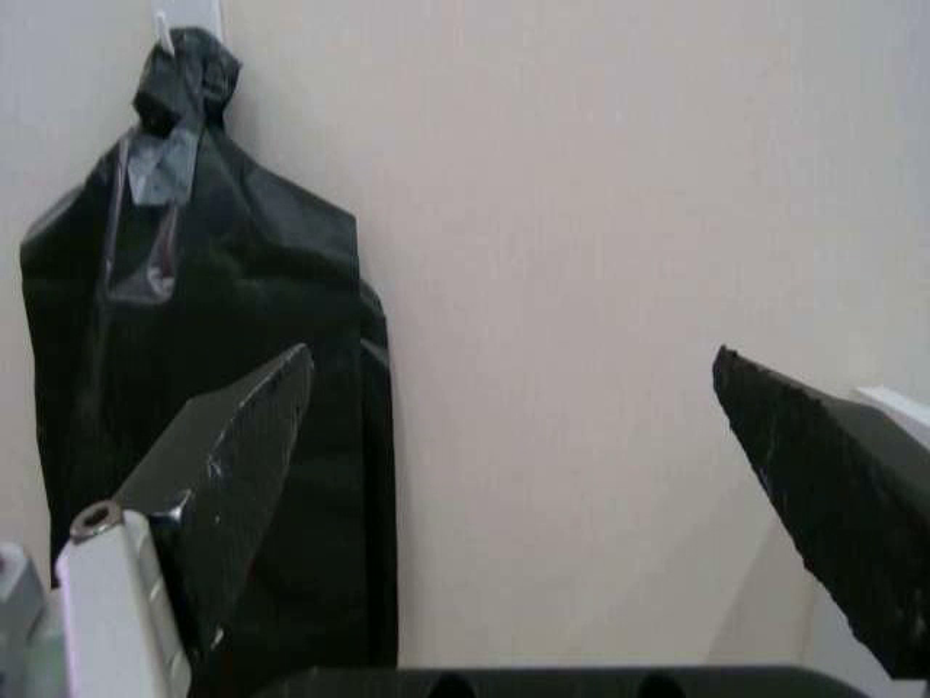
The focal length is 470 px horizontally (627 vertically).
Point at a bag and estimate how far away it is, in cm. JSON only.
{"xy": [182, 268], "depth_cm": 34.1}
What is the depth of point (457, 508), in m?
0.44
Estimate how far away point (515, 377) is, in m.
0.42
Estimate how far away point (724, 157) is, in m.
0.39
